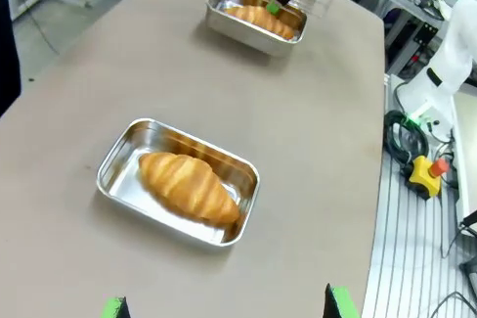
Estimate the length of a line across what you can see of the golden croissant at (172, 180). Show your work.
Real size ≈ 13.0 cm
Opposite edges: (139, 170), (234, 201)
Apparent size = √((234 - 139)² + (201 - 170)²) = 100 px
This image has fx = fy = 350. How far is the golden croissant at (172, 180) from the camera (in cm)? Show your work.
Distance from the camera = focal length × real size / apparent size = 350 × 13.0 / 100 = 45.5 cm
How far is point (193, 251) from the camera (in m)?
0.441
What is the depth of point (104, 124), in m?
0.494
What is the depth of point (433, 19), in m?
1.278
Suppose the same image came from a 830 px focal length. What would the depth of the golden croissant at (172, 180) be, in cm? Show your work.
Distance from the camera = focal length × real size / apparent size = 830 × 13.0 / 100 = 107.9 cm
